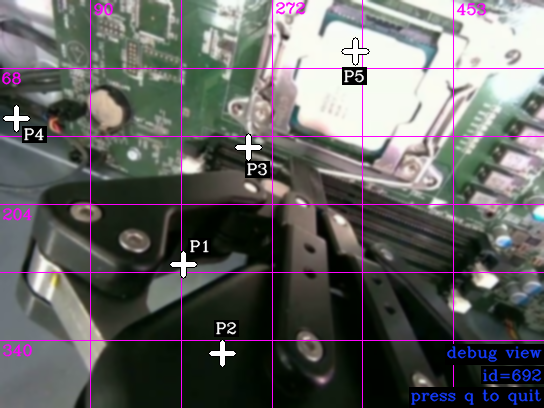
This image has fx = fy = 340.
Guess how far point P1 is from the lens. approximately 105 mm
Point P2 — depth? approximately 64 mm
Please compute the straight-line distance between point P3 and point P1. approximately 80 mm
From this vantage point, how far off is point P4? approximately 217 mm
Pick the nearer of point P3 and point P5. point P5
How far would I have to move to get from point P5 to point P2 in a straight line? approximately 114 mm
